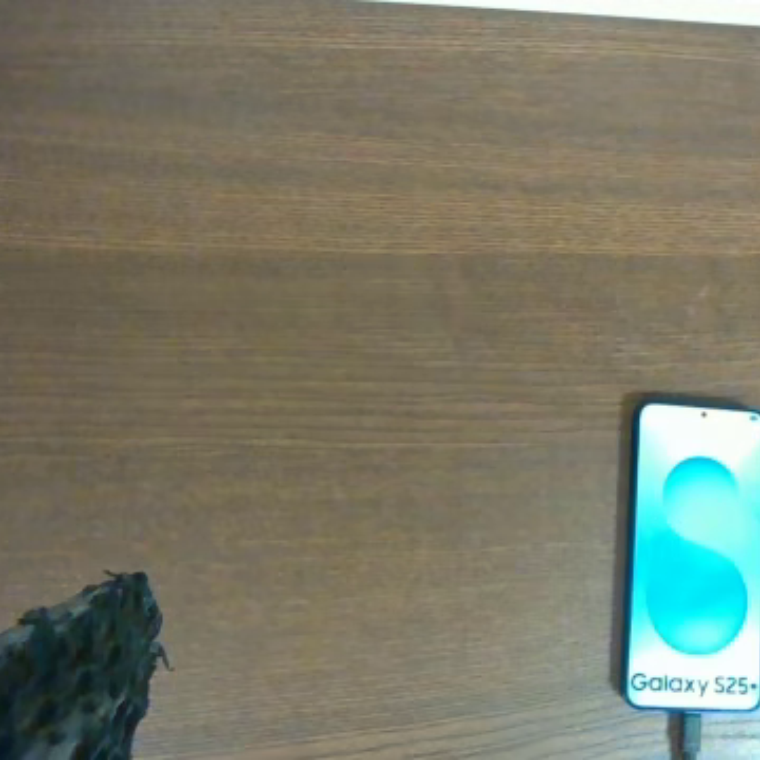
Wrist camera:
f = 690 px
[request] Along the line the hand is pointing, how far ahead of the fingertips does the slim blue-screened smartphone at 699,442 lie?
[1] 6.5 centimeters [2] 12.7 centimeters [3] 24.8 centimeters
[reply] [3]
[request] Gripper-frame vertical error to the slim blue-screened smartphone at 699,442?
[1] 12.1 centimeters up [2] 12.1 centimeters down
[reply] [2]
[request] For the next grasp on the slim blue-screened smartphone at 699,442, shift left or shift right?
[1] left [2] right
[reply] [2]
